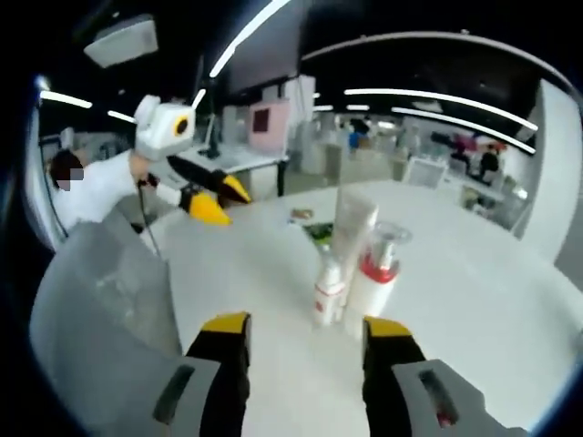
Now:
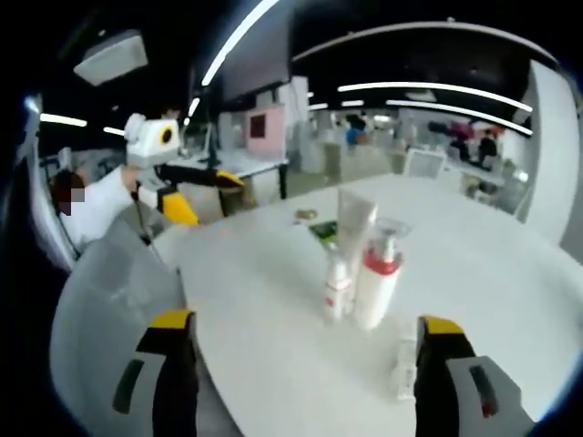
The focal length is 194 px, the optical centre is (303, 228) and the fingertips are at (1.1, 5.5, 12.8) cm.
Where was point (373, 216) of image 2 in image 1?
[372, 219]
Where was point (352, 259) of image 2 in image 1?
[347, 264]
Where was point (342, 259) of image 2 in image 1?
[335, 263]
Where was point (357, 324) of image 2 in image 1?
[347, 332]
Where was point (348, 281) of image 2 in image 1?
[341, 286]
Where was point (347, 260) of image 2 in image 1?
[341, 264]
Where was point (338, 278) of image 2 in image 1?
[330, 282]
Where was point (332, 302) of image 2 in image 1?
[321, 307]
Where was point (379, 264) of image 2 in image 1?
[375, 271]
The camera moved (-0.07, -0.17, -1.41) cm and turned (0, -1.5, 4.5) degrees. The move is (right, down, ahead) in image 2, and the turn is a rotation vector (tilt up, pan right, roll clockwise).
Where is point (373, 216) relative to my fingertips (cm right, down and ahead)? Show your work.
Match in image 1: (372, 219)
Lens distortion: small
With the camera's turn undone = (372, 219) rotated by (0, 1.5, -4.5) degrees = (377, 213)
Shift in x = 377 - 373 = 4 px, too small to triangulate
Estimated depth ≈ 19.5 cm
Right of the camera ≈ 7.3 cm
Down from the camera ≈ -1.3 cm
From the fingertips = (right, down, depth) - fingertips = (7.3, -1.3, 19.5) - (1.1, 5.5, 12.8) = (6.2, -6.8, 6.7) cm
Between the fingers? no
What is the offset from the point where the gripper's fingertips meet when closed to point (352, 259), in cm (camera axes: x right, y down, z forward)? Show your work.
Match in image 1: (347, 264)
Lens distortion: small
With the camera's turn undone = (347, 264) rotated by (0, 1.5, -4.5) degrees = (355, 260)
Shift in x = 355 - 352 = 3 px, too small to triangulate
Estimated depth ≈ 22.9 cm
Right of the camera ≈ 6.0 cm
Down from the camera ≈ 3.8 cm
From the fingertips = (right, down, depth) - fingertips = (6.0, 3.8, 22.9) - (1.1, 5.5, 12.8) = (4.9, -1.7, 10.1) cm
Between the fingers? no
